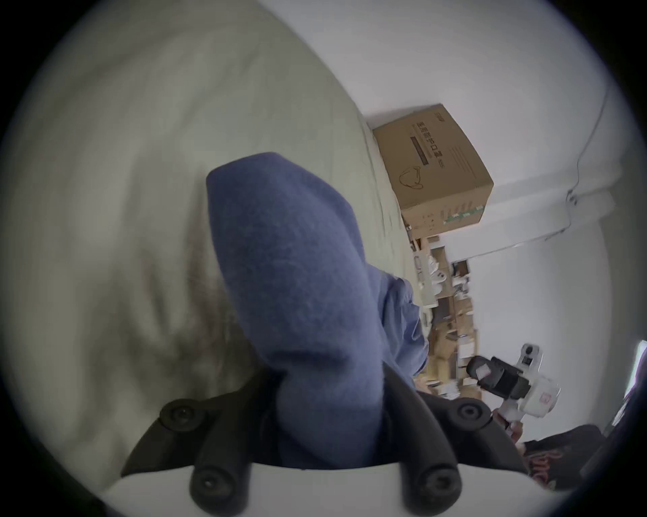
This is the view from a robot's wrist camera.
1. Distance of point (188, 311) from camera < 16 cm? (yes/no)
Yes
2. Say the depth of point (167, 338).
Approx. 6.2 cm
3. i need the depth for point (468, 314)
Approx. 218.1 cm
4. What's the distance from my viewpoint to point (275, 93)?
Approx. 16.8 cm
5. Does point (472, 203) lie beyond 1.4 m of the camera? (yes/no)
No
